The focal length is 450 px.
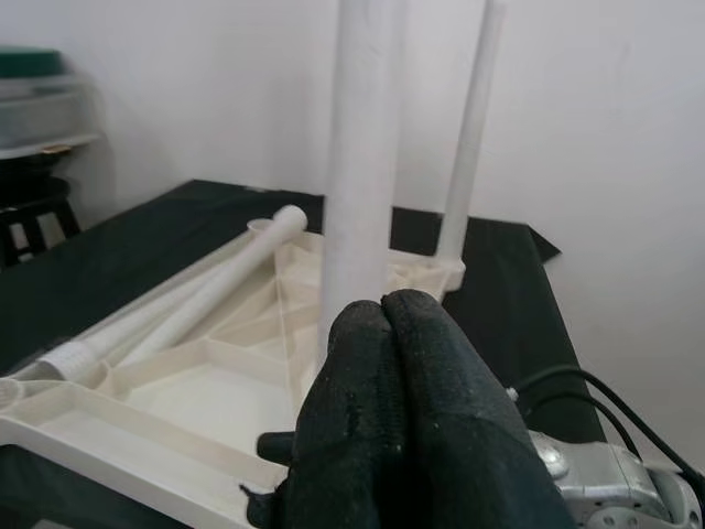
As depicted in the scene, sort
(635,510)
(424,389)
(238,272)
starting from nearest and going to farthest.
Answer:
(424,389), (635,510), (238,272)

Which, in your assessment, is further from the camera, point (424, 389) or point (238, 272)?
point (238, 272)

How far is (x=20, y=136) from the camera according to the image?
95.5 centimetres

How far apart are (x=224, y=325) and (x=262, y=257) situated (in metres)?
0.138

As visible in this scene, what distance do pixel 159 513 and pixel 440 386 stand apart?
369 mm

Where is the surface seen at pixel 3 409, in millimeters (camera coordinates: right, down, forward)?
(-303, 125, 382)

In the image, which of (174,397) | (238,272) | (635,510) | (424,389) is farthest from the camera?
(238,272)

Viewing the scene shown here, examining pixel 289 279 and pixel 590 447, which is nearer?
pixel 590 447

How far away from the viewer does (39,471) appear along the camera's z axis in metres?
0.369

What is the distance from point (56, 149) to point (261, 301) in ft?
2.701

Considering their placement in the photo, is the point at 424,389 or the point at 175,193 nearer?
the point at 424,389

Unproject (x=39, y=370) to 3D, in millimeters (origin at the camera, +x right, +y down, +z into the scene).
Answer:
(-293, 99, 409)

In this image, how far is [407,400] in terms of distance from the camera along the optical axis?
0.213ft

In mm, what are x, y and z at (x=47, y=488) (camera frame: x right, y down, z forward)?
(-248, 180, 357)

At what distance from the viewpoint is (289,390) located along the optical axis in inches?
16.92

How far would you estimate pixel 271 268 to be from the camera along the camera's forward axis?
0.645 meters

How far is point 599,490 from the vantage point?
270 millimetres

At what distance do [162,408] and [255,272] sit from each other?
0.822ft

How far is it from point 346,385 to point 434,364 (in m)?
0.013

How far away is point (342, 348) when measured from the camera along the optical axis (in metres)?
0.073

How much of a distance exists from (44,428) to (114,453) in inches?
2.86

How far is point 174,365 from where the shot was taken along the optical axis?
0.453 meters

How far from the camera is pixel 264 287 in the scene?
0.582m
